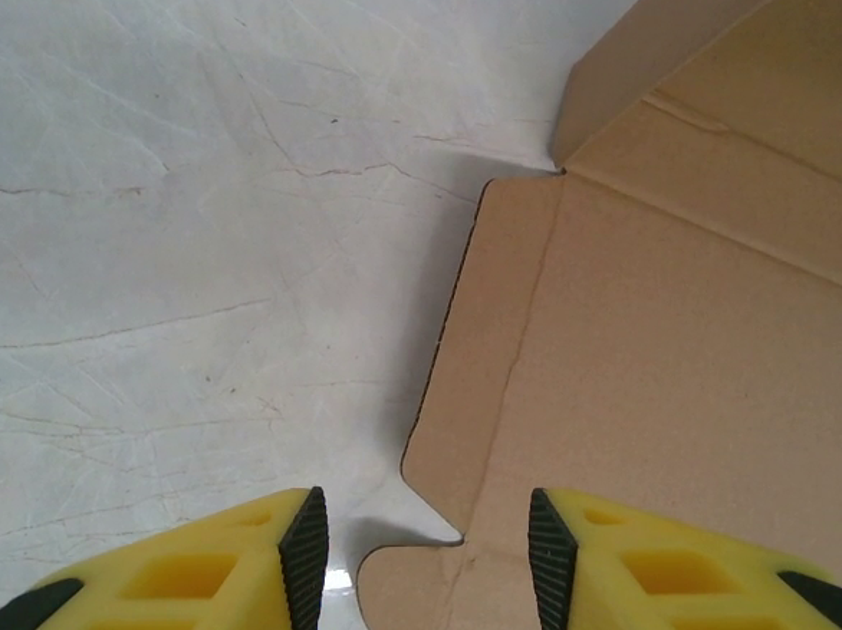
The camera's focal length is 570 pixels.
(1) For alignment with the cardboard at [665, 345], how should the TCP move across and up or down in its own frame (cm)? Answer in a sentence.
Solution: To line the gripper up with the cardboard at [665, 345] in its own frame, it should move 10.9 cm to the right and 5.5 cm down.
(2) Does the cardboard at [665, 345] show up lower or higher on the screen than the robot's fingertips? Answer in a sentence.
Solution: The cardboard at [665, 345] is higher in the image.
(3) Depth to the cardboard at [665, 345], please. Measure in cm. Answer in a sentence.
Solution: The depth is 25.3 cm.
